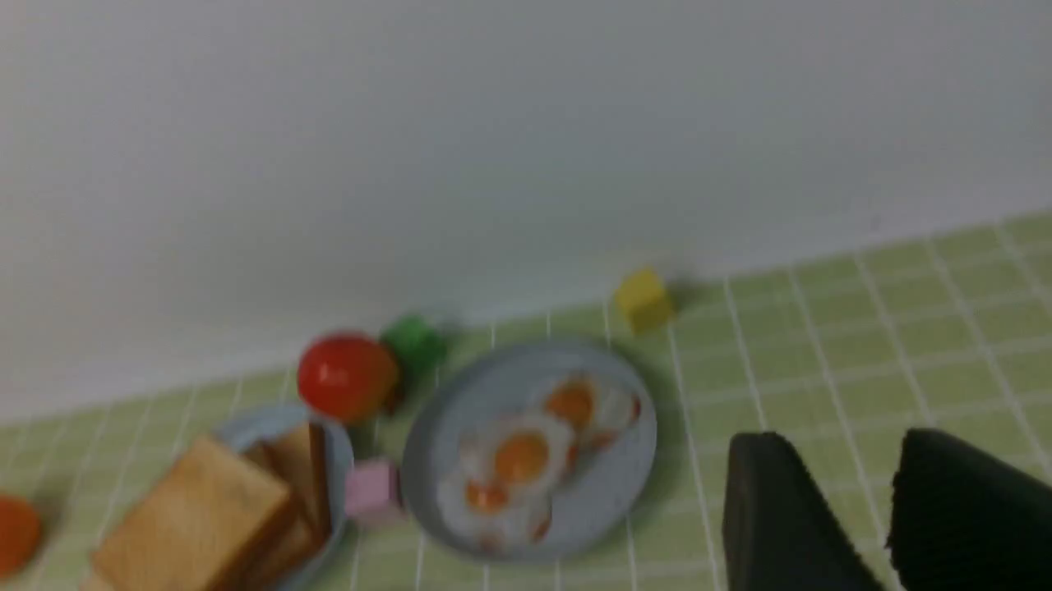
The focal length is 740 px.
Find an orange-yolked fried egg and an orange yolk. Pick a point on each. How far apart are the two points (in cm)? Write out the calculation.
Orange-yolked fried egg: pixel (502, 526), depth ≈ 49.2 cm
Orange yolk: pixel (520, 458), depth ≈ 50.6 cm
Gap in the image plane ≈ 4.3 cm
Depth gap = 50.6 − 49.2 = 1.4 cm
Distance = √(gap in the image plane² + depth gap²) = √(4.3² + 1.4²) = 4.5 cm
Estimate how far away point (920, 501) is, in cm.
10.1
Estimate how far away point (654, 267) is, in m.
0.592
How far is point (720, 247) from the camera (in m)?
0.584
